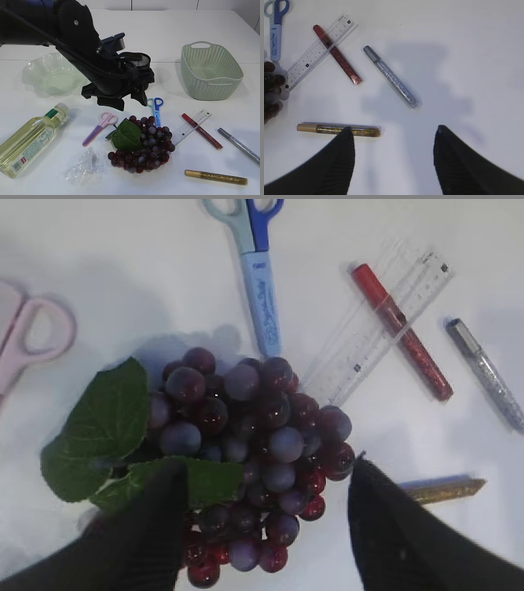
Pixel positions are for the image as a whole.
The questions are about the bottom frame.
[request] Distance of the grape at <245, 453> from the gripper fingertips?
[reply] About 9.8cm from the grape at <245, 453>.
